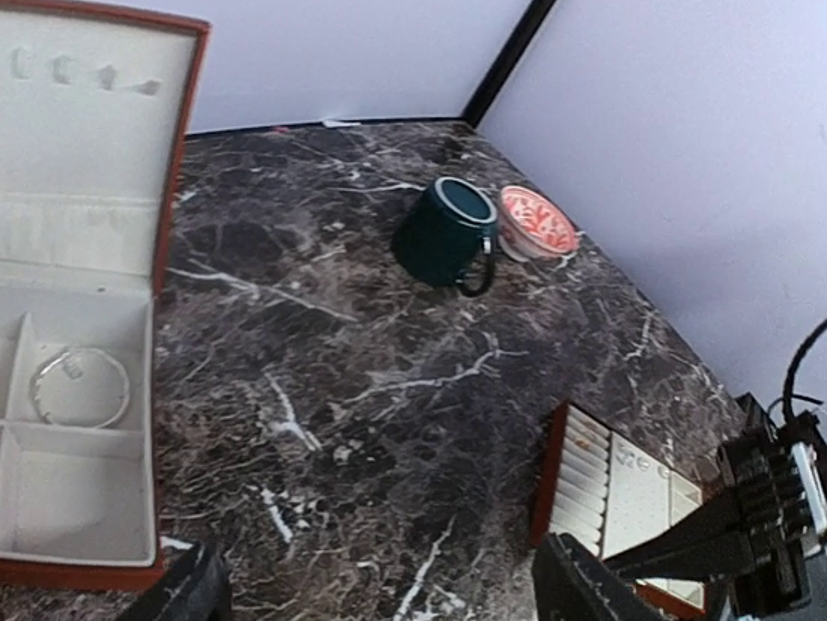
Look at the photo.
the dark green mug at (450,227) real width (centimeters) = 9.3
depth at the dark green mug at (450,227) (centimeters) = 49.0
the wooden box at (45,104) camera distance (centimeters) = 23.6
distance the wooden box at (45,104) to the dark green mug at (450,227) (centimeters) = 36.4
